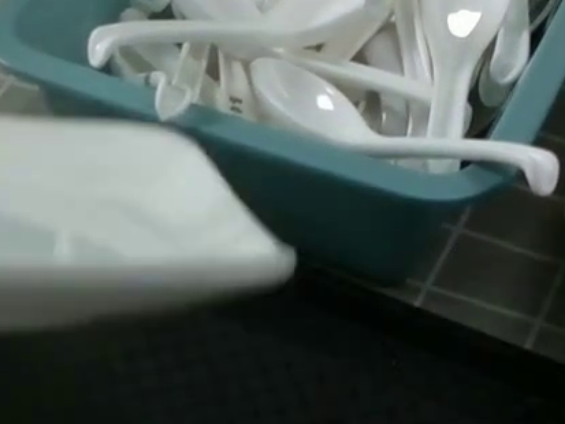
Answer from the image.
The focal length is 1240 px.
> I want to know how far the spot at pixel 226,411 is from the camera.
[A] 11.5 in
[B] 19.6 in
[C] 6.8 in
[B] 19.6 in
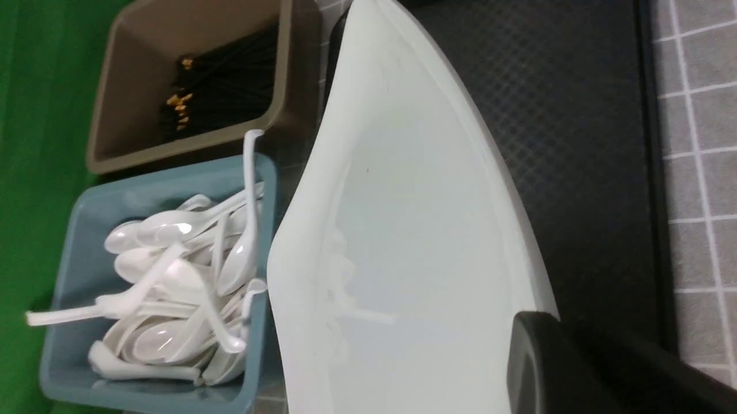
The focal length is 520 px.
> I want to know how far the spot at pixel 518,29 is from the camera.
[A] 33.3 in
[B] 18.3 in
[B] 18.3 in
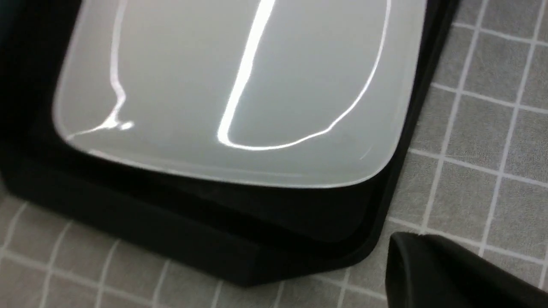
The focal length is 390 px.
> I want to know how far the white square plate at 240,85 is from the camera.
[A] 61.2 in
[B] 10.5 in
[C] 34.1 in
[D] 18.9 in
[B] 10.5 in
